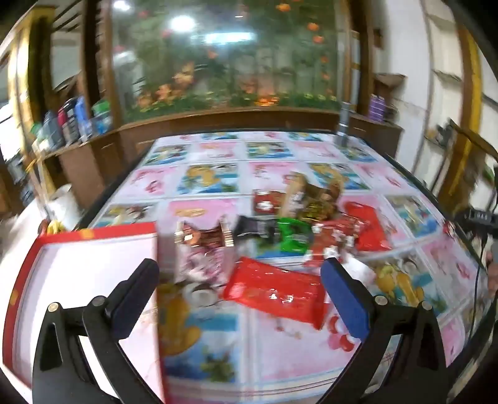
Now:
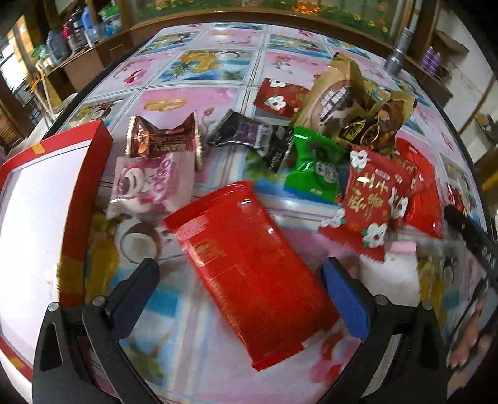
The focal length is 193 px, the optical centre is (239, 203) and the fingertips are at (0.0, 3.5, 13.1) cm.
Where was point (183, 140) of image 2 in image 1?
[217, 235]
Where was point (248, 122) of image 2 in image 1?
[250, 221]
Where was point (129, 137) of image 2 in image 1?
[179, 234]
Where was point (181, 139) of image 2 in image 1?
[216, 235]
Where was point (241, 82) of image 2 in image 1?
[238, 193]
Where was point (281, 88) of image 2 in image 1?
[265, 195]
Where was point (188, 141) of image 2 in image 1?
[221, 236]
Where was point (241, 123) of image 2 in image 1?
[246, 222]
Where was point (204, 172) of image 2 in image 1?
[235, 252]
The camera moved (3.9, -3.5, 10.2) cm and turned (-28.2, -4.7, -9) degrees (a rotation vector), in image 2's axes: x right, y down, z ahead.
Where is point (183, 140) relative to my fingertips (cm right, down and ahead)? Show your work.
Match in image 1: (217, 235)
Lens distortion: too large to triangulate
Depth by eye ≈ 13.8 cm
Right of the camera ≈ -4.3 cm
Down from the camera ≈ -4.8 cm
Offset = (right, down, depth) − fingertips = (-4.3, -4.8, 13.8) − (0.0, 3.5, 13.1) = (-4.3, -8.3, 0.7) cm
Between the fingers? no
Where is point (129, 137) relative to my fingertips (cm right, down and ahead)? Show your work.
Match in image 1: (179, 234)
Lens distortion: too large to triangulate
Depth by eye ≈ 13.6 cm
Right of the camera ≈ -9.2 cm
Down from the camera ≈ -5.6 cm
Offset = (right, down, depth) − fingertips = (-9.2, -5.6, 13.6) − (0.0, 3.5, 13.1) = (-9.2, -9.1, 0.5) cm
Between the fingers? no
